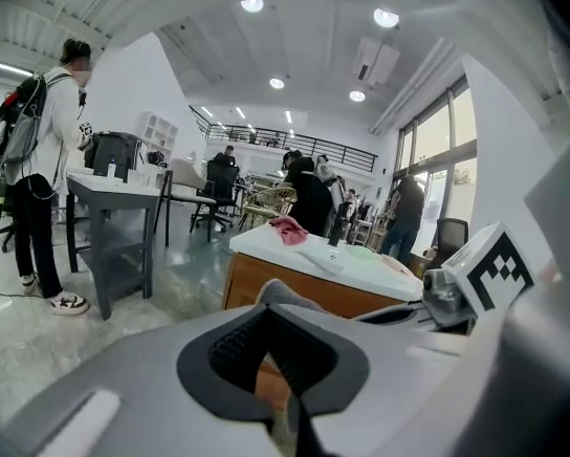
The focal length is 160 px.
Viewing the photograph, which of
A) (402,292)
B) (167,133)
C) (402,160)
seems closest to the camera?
(402,292)

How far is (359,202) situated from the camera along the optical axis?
209.89 inches

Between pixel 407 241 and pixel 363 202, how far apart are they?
139.50 inches

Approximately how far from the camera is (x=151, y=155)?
2.422 meters

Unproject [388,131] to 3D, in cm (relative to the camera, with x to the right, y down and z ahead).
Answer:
(404.6, -365.9, 503.0)

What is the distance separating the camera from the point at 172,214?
208.7cm

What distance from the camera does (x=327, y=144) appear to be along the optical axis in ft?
19.143

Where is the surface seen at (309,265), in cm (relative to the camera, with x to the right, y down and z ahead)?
(5.2, 7.8, 32.9)

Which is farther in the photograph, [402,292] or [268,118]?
[268,118]

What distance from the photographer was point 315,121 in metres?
5.692

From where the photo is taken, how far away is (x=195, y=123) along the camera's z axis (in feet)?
12.165

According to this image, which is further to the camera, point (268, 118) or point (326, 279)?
point (268, 118)

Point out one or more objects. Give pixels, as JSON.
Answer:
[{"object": "backpack", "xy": [18, 138]}, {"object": "grey table", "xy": [121, 224]}]

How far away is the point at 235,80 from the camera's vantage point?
4.919 m

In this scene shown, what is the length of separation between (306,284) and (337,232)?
0.359m

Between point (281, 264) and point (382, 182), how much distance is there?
604.1 cm

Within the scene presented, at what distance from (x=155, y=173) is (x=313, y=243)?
3.651 meters

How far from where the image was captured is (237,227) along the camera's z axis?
2467 millimetres
